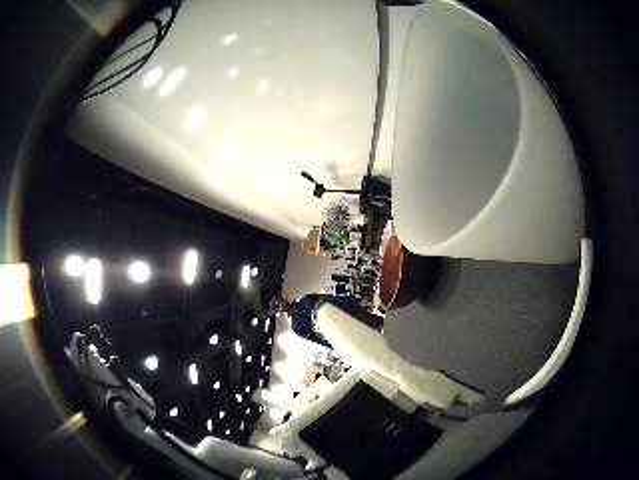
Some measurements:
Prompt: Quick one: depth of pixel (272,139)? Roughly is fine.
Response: approx. 0.8 metres

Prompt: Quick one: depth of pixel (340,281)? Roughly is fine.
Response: approx. 5.3 metres

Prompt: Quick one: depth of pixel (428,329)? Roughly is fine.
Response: approx. 0.2 metres

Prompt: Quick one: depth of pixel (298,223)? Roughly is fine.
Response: approx. 3.0 metres

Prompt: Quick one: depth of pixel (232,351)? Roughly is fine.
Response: approx. 3.6 metres

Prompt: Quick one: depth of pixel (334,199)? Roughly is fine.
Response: approx. 1.5 metres

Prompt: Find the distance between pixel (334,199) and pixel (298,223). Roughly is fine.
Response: approx. 1.6 metres

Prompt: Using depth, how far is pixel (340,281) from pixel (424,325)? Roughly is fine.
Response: approx. 5.3 metres

